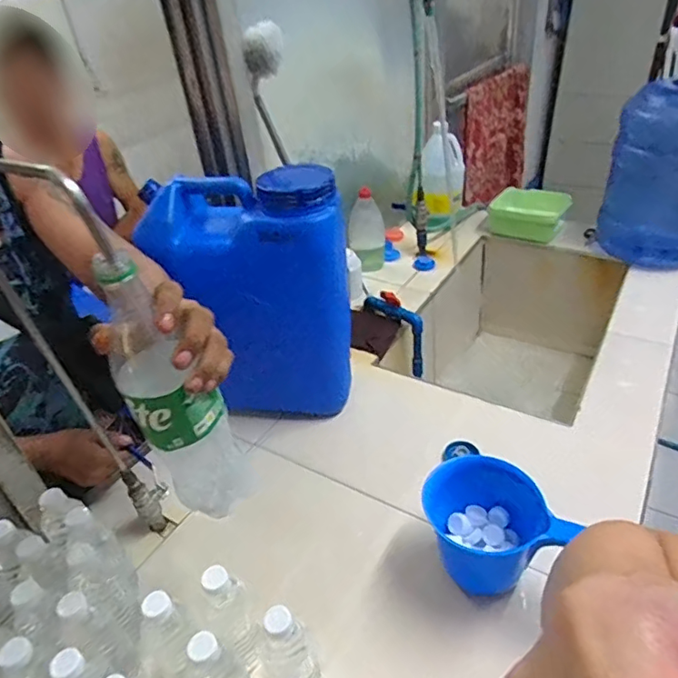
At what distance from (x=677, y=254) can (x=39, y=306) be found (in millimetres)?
1360

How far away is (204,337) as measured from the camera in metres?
0.45

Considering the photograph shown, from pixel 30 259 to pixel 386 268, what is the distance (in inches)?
33.30

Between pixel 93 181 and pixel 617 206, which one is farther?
pixel 93 181

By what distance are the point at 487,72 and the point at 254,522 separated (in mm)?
1722

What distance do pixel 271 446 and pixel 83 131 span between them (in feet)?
3.59

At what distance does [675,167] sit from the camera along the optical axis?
117.5 centimetres

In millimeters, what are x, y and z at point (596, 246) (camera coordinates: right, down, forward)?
(691, -247, 1425)

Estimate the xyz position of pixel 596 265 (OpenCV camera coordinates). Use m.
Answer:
(0.673, -0.191, 1.389)

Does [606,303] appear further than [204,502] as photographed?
Yes

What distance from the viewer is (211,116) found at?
921 millimetres

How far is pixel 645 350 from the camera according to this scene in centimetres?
104.9

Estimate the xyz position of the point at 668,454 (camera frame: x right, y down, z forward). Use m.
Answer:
(1.132, 0.398, 1.827)

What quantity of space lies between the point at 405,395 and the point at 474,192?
1.20m

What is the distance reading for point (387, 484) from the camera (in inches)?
39.93

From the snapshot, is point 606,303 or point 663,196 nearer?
point 663,196

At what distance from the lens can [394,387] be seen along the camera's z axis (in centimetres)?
104.8

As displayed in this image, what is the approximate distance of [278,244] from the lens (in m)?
0.82

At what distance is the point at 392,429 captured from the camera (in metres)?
1.04

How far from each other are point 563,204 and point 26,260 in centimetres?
134.6

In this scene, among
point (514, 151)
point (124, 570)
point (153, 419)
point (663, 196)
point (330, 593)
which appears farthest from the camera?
point (514, 151)

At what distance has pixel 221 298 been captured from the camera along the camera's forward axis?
2.837ft

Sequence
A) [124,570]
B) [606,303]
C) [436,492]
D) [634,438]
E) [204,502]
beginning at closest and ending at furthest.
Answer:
1. [204,502]
2. [124,570]
3. [436,492]
4. [634,438]
5. [606,303]
